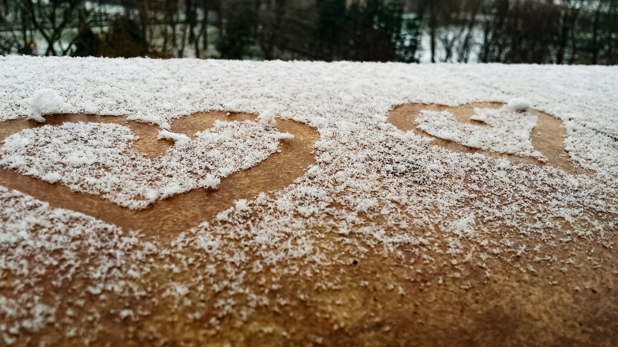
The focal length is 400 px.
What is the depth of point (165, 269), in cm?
11.4
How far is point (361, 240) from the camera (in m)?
0.129
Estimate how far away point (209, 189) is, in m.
0.144
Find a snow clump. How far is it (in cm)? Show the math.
Location: (46, 103)
Opposite edges: (30, 107), (70, 104)
Span in pixels = √((70 - 30)² + (107 - 104)²) = 40 px
True span ≈ 1.7 cm
Depth = focal length · true span / span in pixels = 400 · 1.7 / 40 = 17.0 cm
